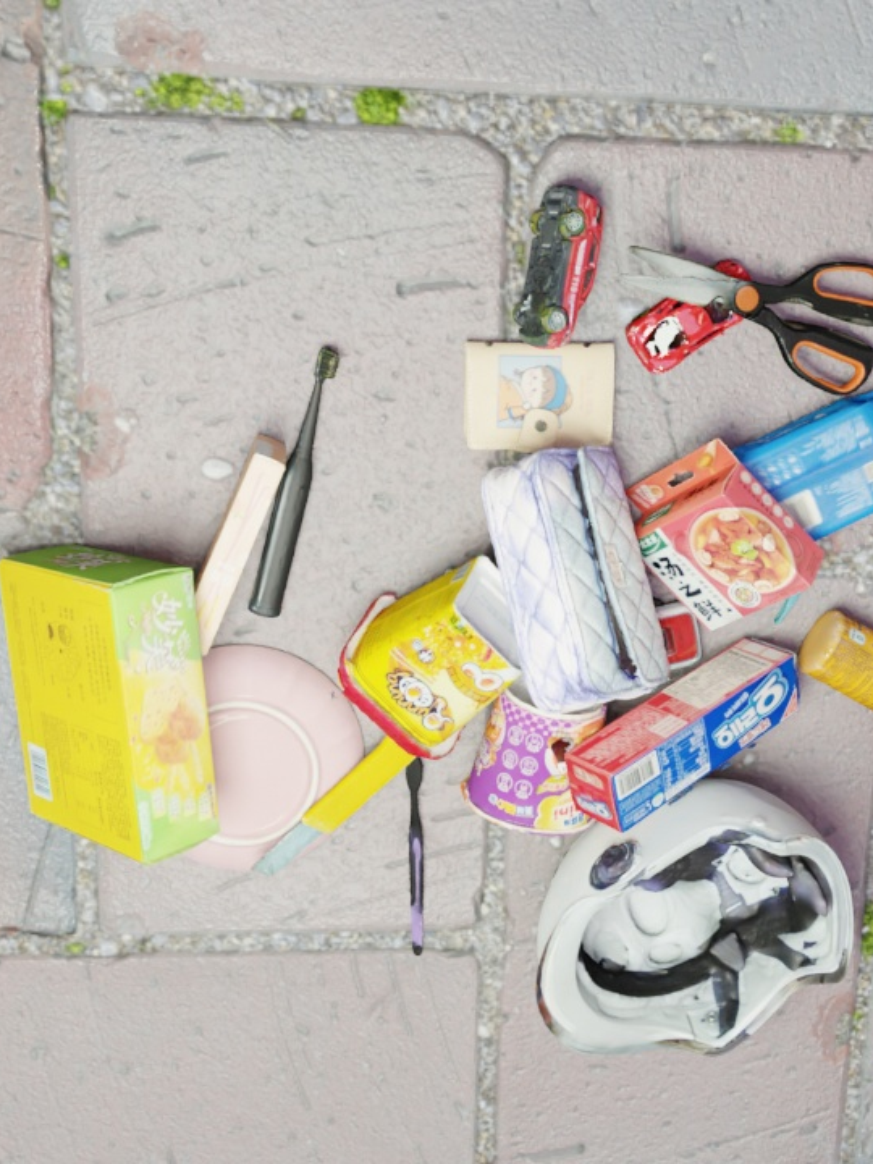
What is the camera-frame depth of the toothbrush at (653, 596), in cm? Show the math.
Edges: (495, 582), (683, 606)
True size across the view ≈ 15.2 cm
Size in pixels = √((683 − 495)² + (606 − 582)²) = 190 px
Focal length ≈ 1480 px
Distance = focal length × true size ÷ size in pixels = 1480 × 15.2 ÷ 190 = 118.4 cm
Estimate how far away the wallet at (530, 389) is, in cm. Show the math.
Edges: (464, 397), (615, 397)
True size across the view ≈ 11.6 cm
Size in pixels = 615 − 464 = 151 px
Distance = focal length × true size ÷ size in pixels = 1480 × 11.6 ÷ 151 = 113.7 cm
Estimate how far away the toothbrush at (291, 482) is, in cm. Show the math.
Edges: (327, 345), (262, 617)
True size across the view ≈ 21.3 cm
Size in pixels = √((327 − 262)² + (617 − 345)²) = 280 px
Distance = focal length × true size ÷ size in pixels = 1480 × 21.3 ÷ 280 = 112.6 cm
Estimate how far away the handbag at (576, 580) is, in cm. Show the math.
Edges: (546, 449), (602, 705)
True size across the view ≈ 19.5 cm
Size in pixels = √((602 − 546)² + (705 − 449)²) = 262 px
Distance = focal length × true size ÷ size in pixels = 1480 × 19.5 ÷ 262 = 110.2 cm
